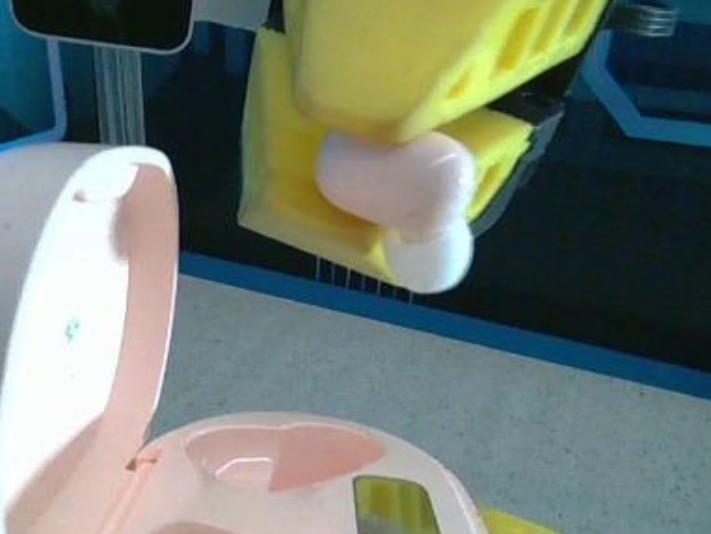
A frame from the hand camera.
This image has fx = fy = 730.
The camera sees the spot at pixel [257, 402] at a depth of 23.3 in.
As the crow flies, the spot at pixel [652, 307] to the spot at pixel [177, 421] is 17.5 in.
From the spot at pixel [239, 272] to the spot at pixel [151, 484] it is 30.0 in.
Checking the spot at pixel [151, 484] against the spot at pixel [177, 421], the one with less depth is the spot at pixel [151, 484].
Of the spot at pixel [440, 412] and the spot at pixel [239, 272], the one sitting further away is the spot at pixel [239, 272].
Seen from the camera, of the spot at pixel [652, 307] and the spot at pixel [600, 28] the further one is the spot at pixel [652, 307].
